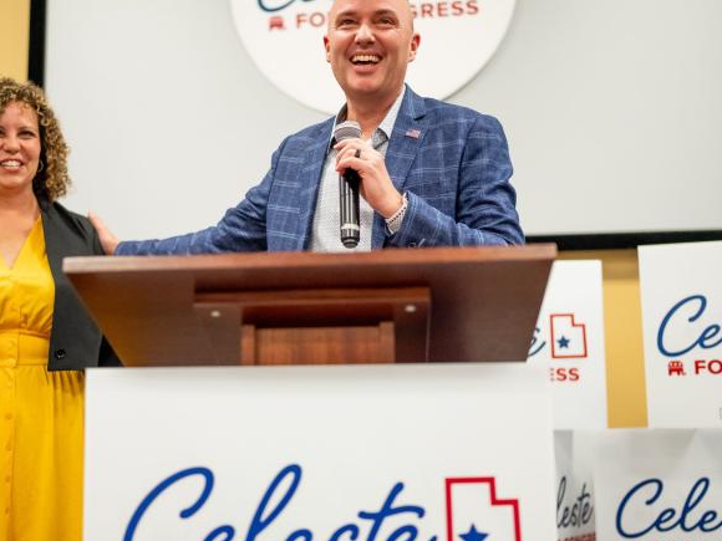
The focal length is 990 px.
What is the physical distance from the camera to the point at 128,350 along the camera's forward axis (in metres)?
1.47

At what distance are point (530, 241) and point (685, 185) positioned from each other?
21.2 inches

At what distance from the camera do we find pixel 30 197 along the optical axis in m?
2.45

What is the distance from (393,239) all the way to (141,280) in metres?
0.42

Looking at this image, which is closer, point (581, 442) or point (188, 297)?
point (188, 297)

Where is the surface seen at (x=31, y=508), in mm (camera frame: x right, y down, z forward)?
(-712, 514, 2118)

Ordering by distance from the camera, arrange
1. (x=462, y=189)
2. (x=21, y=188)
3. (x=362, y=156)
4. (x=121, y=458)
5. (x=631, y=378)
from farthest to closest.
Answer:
(x=631, y=378), (x=21, y=188), (x=462, y=189), (x=362, y=156), (x=121, y=458)

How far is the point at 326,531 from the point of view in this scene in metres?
1.15

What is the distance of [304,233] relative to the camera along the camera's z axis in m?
1.89

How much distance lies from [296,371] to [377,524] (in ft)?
0.65

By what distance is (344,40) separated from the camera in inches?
76.0

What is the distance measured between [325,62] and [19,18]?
3.90 ft

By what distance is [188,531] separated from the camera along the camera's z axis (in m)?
1.15

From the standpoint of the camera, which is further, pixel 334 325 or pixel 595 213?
pixel 595 213

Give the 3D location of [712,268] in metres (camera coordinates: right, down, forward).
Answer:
(0.85, -0.01, 2.47)

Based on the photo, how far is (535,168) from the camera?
345 centimetres

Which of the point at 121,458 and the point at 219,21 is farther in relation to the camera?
the point at 219,21

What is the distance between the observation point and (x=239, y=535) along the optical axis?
1152 millimetres

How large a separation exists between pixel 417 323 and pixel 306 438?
223 mm

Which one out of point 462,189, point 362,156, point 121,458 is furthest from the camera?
point 462,189

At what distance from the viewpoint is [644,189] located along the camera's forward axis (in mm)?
3412

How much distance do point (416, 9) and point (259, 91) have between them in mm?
630

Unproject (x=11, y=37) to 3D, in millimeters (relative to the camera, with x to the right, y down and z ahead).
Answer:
(-1315, -877, 3651)
